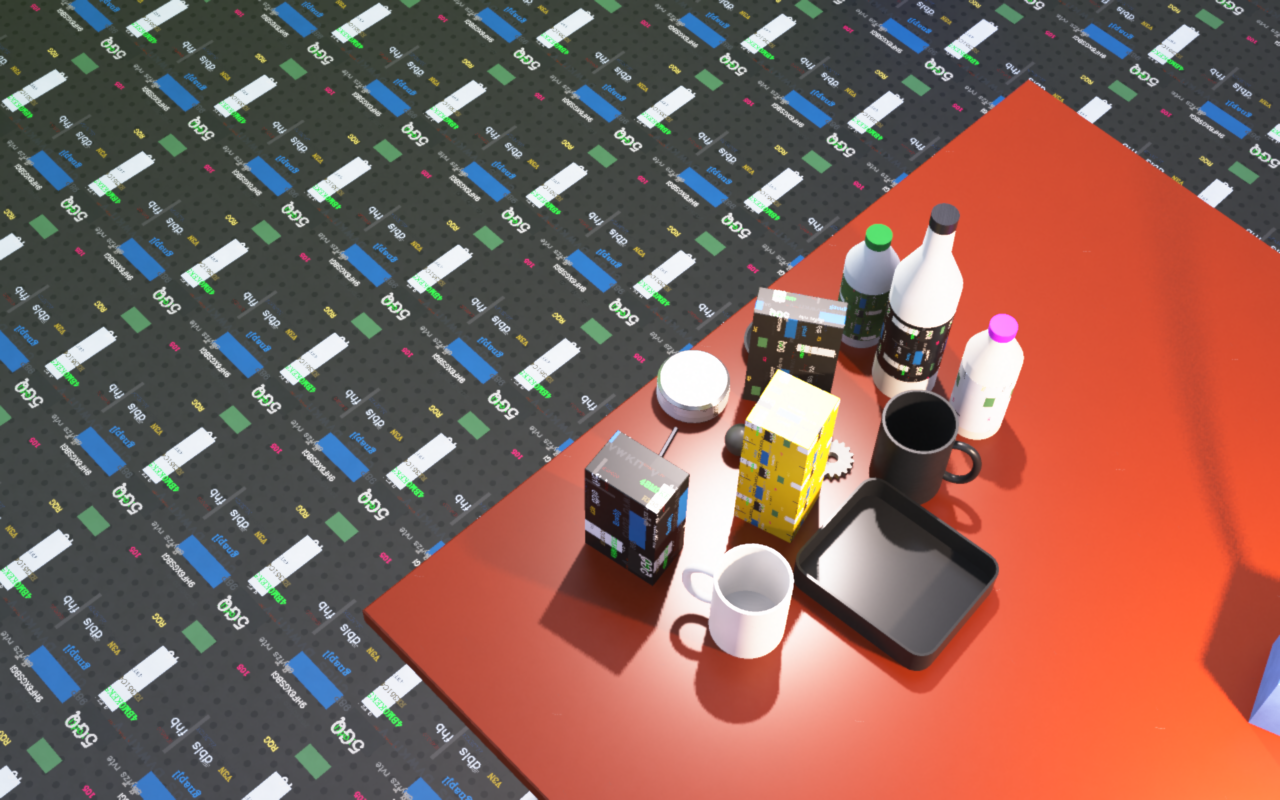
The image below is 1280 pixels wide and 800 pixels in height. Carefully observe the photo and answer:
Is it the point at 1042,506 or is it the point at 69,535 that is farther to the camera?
the point at 69,535

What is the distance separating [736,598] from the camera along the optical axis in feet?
6.373

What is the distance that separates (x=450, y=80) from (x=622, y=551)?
164.5 cm

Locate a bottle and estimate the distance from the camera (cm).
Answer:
(867,286), 203.3 cm

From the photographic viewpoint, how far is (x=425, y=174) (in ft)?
10.575

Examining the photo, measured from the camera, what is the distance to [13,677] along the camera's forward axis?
105.09 inches

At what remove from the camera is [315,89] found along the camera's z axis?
10.927ft

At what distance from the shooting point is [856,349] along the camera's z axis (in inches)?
83.96

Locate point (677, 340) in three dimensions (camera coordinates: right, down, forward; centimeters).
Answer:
(6.4, -10.2, 303.4)

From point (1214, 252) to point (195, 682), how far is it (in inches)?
62.23

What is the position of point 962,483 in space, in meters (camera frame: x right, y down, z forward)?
(0.363, 0.094, 1.997)

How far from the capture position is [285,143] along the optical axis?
10.684 feet

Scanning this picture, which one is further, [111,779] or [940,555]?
[111,779]

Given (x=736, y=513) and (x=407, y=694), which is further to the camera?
(x=407, y=694)

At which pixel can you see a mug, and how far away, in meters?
(919,431), 2.028 meters

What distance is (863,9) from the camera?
3.476 m

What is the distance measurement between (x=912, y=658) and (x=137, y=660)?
1329 millimetres

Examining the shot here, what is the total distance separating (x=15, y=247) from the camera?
3112 mm

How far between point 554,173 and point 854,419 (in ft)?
4.257
